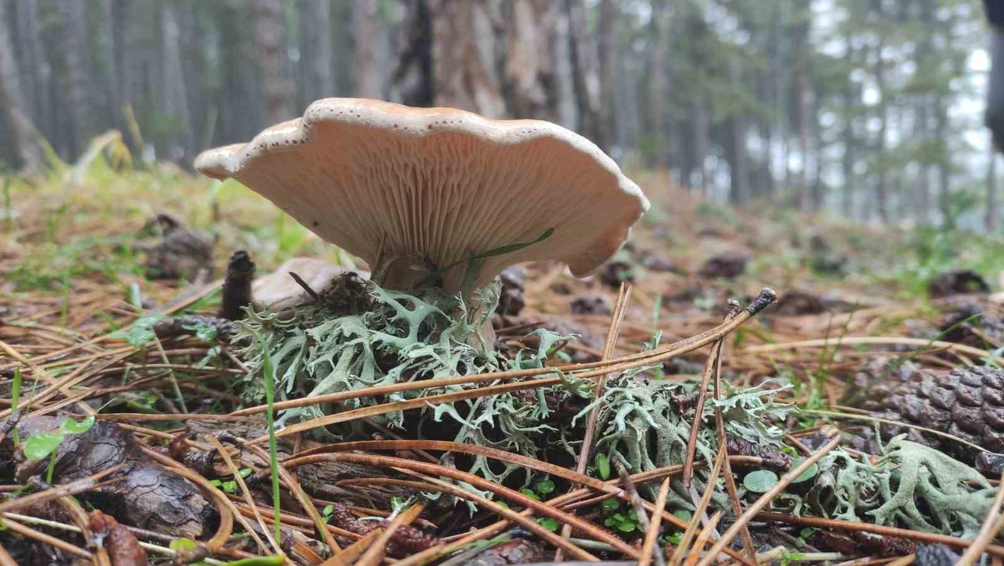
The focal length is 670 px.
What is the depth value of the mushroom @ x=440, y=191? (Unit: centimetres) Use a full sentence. The mushroom @ x=440, y=191 has a depth from the camera of 13.7 cm.
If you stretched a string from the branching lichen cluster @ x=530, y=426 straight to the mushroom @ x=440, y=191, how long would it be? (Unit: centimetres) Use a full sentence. The branching lichen cluster @ x=530, y=426 and the mushroom @ x=440, y=191 sit about 5.1 cm from each other.
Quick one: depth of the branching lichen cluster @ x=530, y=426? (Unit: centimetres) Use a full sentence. The estimated depth of the branching lichen cluster @ x=530, y=426 from the camera is 13.4 cm.
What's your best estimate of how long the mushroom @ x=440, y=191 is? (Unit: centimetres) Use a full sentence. Taking its longest dimension, the mushroom @ x=440, y=191 measures about 9.2 cm.
